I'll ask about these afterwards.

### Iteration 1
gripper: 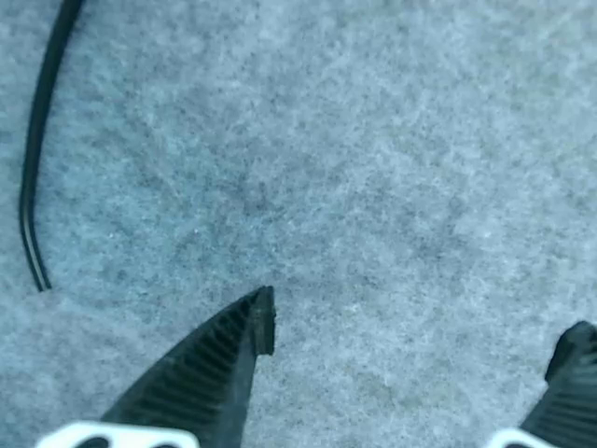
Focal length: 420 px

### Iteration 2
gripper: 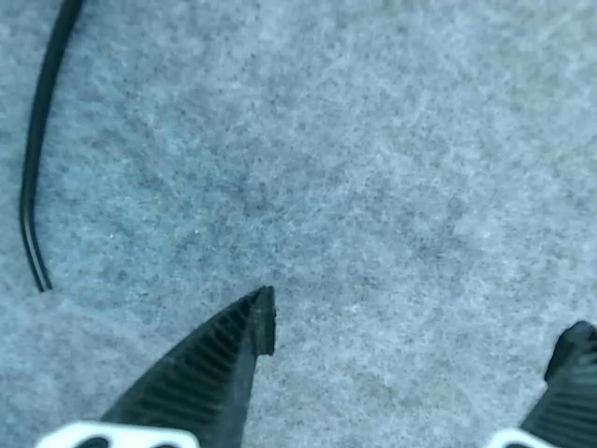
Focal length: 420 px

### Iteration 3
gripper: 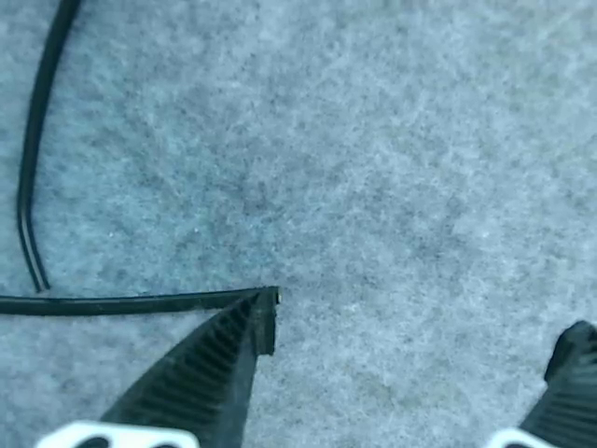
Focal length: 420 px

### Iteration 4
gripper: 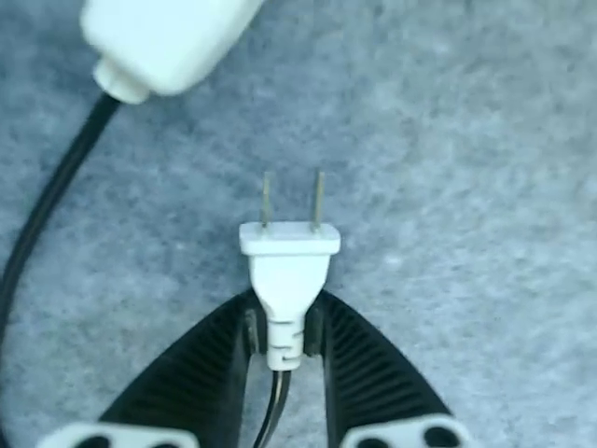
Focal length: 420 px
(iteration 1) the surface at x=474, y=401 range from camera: 5.4 inches

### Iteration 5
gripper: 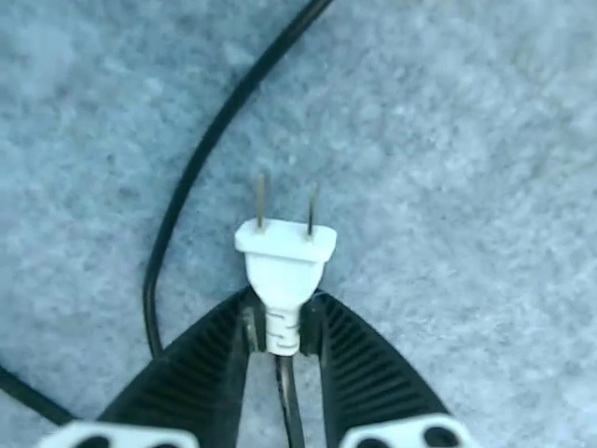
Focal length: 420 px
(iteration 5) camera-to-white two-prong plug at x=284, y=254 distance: 4.0 inches
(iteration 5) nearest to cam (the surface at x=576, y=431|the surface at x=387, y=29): the surface at x=387, y=29
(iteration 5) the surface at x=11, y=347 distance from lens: 4.9 inches
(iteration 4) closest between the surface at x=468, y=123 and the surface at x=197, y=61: the surface at x=197, y=61
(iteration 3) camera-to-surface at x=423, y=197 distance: 5.1 inches
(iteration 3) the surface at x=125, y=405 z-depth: 3.2 inches
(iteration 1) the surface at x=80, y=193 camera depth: 4.9 inches
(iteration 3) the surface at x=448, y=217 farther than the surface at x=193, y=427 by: 2.0 inches
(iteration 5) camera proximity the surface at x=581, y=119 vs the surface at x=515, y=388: the surface at x=581, y=119
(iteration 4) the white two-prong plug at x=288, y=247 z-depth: 4.2 inches
